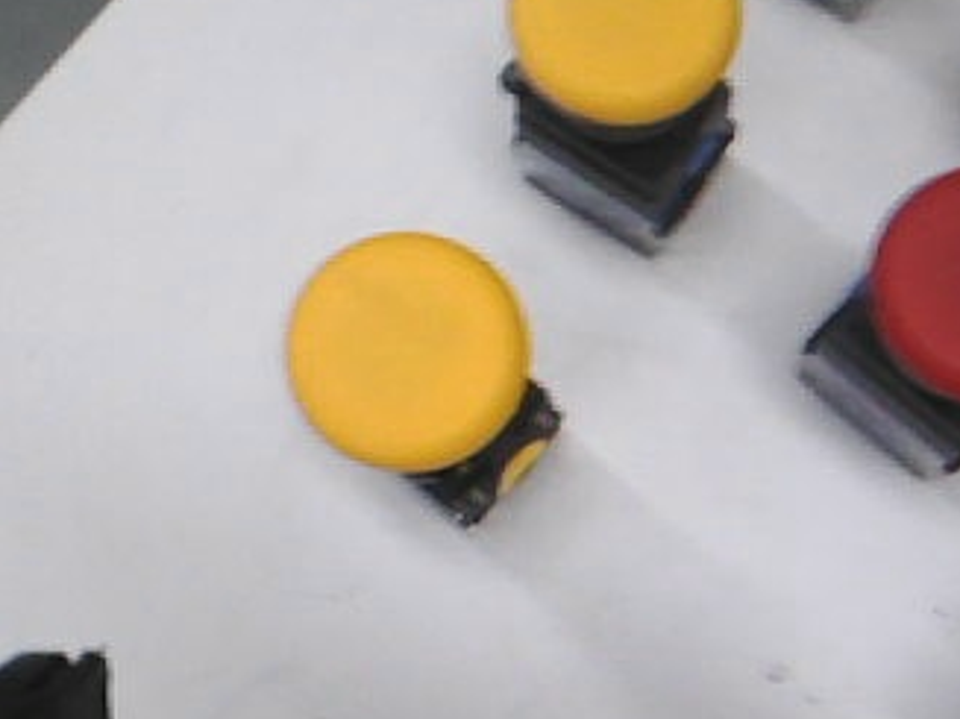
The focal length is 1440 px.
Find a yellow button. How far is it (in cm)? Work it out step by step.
Location: (623, 1)
Edge pixels: (512, 13), (741, 13)
Apparent span = 741 - 512 = 229 px
Actual span: about 3.7 cm
Depth = focal length * actual span / apparent span = 1440 * 3.7 / 229 = 23.3 cm
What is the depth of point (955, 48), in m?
0.306
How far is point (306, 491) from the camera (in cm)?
29.2
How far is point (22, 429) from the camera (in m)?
0.297
